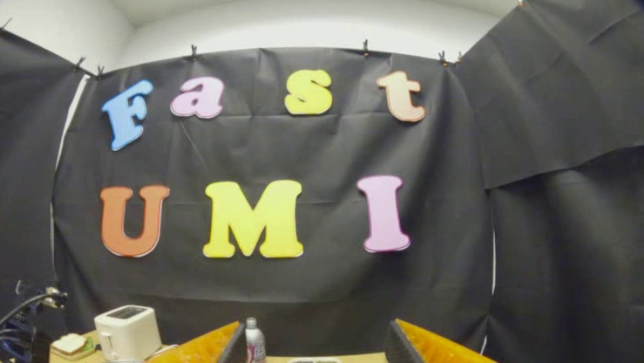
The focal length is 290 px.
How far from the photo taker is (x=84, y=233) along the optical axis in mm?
836

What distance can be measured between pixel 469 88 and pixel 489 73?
0.164 m

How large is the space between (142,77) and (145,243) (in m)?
0.981

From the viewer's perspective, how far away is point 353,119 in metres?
1.148

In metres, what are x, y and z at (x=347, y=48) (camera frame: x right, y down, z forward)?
(0.135, -0.797, 1.313)

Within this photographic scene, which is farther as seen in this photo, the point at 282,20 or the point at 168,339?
the point at 282,20

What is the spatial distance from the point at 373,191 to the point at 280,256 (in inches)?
16.92

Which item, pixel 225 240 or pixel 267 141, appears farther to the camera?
pixel 267 141

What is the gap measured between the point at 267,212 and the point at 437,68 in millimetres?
1163

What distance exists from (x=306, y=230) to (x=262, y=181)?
267mm

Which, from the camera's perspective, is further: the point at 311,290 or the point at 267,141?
the point at 267,141

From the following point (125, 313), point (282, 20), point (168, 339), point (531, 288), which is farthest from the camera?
point (282, 20)

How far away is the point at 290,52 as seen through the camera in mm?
1296

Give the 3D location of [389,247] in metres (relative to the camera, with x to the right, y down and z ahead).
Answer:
(0.239, 0.258, 0.943)

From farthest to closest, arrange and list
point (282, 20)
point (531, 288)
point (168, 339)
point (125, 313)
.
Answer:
point (282, 20) > point (168, 339) > point (531, 288) > point (125, 313)

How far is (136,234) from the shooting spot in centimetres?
87.4

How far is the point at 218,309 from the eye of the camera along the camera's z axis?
2.761ft

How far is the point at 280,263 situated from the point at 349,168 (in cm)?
47.1

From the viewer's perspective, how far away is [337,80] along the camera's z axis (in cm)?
123.6

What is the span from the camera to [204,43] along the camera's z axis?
156.3 centimetres

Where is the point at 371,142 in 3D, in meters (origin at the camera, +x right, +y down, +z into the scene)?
(0.197, -0.178, 1.100)

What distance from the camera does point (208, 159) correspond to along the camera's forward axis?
1.042 m

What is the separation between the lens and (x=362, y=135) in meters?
1.110
